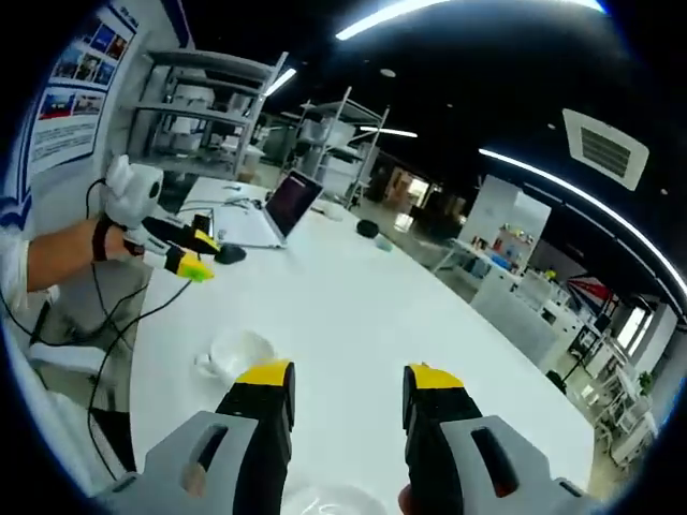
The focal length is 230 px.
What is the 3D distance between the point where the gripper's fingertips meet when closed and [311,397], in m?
0.28

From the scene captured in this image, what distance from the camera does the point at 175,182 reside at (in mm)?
2847

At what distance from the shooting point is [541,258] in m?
3.73

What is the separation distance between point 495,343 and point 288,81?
533.9 centimetres

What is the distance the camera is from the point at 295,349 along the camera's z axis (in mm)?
411

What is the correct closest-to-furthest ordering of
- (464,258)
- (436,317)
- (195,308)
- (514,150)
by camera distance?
(195,308) → (436,317) → (514,150) → (464,258)

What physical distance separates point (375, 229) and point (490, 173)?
4.98 m

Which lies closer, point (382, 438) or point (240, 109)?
point (382, 438)

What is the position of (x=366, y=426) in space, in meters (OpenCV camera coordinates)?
(0.029, 0.278, 0.303)

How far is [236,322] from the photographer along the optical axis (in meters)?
0.41

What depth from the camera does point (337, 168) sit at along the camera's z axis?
249.6cm

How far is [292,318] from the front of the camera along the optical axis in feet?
1.60

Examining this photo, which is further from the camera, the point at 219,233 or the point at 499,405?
the point at 219,233

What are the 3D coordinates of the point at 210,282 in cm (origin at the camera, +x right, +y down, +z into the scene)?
(-33.2, 5.5, 47.2)

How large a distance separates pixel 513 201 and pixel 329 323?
5413 millimetres

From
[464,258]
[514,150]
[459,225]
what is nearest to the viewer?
[514,150]

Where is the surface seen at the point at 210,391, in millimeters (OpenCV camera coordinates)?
(-211, 201, 256)

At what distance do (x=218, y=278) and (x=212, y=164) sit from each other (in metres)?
2.32

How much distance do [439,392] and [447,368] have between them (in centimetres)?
54.5

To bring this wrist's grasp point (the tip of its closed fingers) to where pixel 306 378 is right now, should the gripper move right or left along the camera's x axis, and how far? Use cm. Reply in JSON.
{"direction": "left", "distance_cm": 8.7}

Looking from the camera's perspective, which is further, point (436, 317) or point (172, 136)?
point (172, 136)

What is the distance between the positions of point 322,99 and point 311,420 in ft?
17.23

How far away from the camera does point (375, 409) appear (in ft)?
1.12

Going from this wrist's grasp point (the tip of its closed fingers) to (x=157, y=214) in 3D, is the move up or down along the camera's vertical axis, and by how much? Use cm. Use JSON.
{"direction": "up", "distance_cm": 12.1}

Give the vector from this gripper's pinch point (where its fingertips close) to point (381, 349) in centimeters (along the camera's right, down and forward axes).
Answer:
(6.5, 15.5, 37.3)

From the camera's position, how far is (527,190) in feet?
12.78

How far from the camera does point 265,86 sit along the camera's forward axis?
4.939ft
